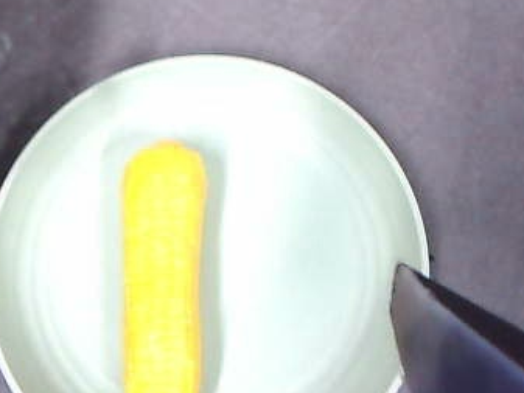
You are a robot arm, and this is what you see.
the corn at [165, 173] distance (gripper tips) - 18.5 cm
